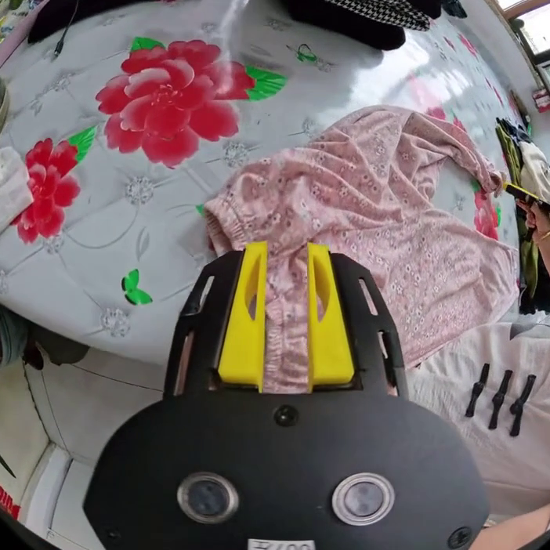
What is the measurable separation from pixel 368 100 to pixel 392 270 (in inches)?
12.99

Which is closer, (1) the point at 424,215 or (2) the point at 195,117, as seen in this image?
(2) the point at 195,117

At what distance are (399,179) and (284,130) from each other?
0.710 feet

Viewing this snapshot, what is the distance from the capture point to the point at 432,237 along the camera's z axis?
14.03 inches

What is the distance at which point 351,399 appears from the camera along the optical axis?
54mm

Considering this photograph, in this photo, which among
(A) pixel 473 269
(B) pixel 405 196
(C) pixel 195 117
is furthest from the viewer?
(A) pixel 473 269

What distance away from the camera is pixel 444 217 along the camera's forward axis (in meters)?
0.366

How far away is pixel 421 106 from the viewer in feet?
1.201

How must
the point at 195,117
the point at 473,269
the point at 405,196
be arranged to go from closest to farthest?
the point at 195,117 < the point at 405,196 < the point at 473,269

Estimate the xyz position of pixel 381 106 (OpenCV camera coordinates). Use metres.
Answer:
(0.204, -0.318, 0.309)

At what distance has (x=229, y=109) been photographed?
244 millimetres

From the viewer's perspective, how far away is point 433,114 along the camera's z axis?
38.1 centimetres

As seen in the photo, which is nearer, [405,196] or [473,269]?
[405,196]

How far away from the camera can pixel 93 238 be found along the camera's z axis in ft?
0.694

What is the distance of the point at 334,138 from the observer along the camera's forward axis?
251 millimetres

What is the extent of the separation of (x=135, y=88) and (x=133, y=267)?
0.250 metres

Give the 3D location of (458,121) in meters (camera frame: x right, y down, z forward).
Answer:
(0.580, -0.465, 0.424)

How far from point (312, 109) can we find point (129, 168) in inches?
11.12

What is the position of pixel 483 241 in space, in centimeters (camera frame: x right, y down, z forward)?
(60.0, -7.3, 45.2)

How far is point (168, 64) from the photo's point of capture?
206mm

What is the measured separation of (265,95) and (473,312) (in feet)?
2.345

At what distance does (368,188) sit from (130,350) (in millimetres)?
384

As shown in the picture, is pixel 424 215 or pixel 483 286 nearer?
pixel 424 215
